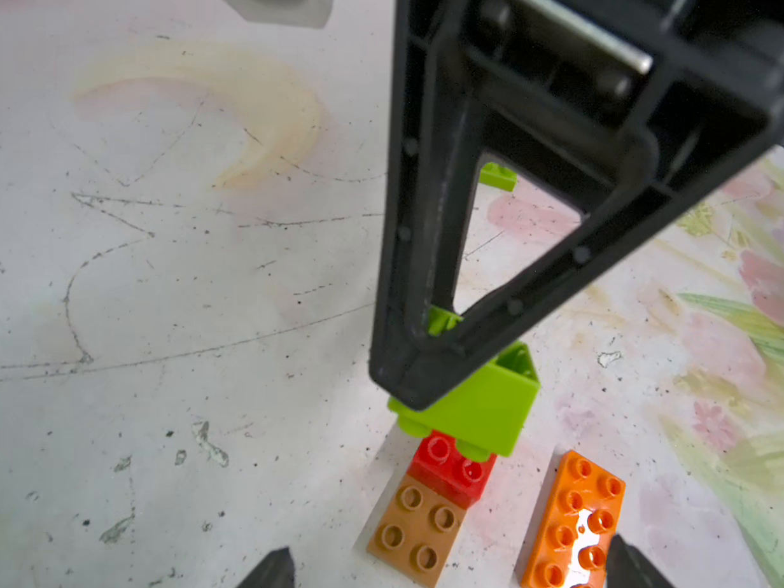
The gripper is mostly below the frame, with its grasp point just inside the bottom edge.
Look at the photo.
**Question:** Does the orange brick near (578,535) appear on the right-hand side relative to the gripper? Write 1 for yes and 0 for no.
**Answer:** 1

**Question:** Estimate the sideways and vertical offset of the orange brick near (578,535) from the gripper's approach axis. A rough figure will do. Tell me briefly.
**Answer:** Shift 6 centimetres to the right and 8 centimetres down.

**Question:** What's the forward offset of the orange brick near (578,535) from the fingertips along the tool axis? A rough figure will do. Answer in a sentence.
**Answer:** Depth-wise, along the approach, the orange brick near (578,535) lies in front of the fingers by 7 centimetres.

